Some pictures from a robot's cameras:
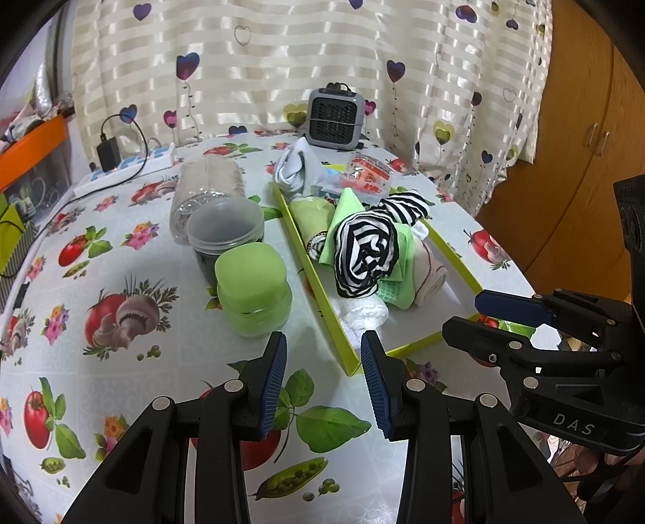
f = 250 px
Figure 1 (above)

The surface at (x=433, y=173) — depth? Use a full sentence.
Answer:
Along the camera's viewing axis, the surface at (x=433, y=173) is 73.0 cm out.
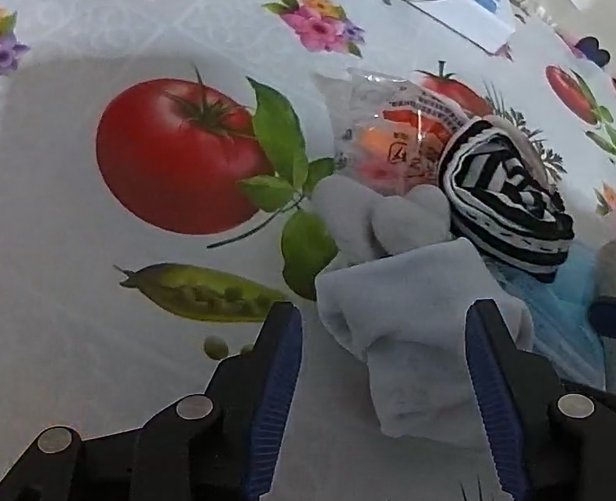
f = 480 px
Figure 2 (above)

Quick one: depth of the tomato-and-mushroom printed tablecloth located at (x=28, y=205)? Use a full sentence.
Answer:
From where the picture was taken, the tomato-and-mushroom printed tablecloth located at (x=28, y=205) is about 13.6 cm away.
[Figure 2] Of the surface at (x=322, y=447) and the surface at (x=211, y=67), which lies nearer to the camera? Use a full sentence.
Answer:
Comparing how far the surface at (x=322, y=447) and the surface at (x=211, y=67) are from the camera, the nearer is the surface at (x=322, y=447).
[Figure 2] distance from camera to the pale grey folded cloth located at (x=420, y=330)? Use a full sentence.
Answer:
The depth of the pale grey folded cloth located at (x=420, y=330) is 13.4 cm.
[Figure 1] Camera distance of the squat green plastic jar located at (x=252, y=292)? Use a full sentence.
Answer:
The depth of the squat green plastic jar located at (x=252, y=292) is 15.2 cm.
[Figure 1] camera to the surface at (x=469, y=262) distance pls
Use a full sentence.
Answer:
The z-distance from the camera to the surface at (x=469, y=262) is 28.6 cm.
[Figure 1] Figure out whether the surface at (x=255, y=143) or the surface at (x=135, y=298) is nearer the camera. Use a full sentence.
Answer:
The surface at (x=135, y=298) and the surface at (x=255, y=143) differ in depth, and the closer of them is the surface at (x=135, y=298).
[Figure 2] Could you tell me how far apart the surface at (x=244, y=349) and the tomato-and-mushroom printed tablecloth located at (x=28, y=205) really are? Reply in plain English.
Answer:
Straight-line distance, the surface at (x=244, y=349) to the tomato-and-mushroom printed tablecloth located at (x=28, y=205): 8.3 cm.
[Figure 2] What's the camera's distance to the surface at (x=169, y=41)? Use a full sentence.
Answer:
The range from the camera to the surface at (x=169, y=41) is 18.9 cm.
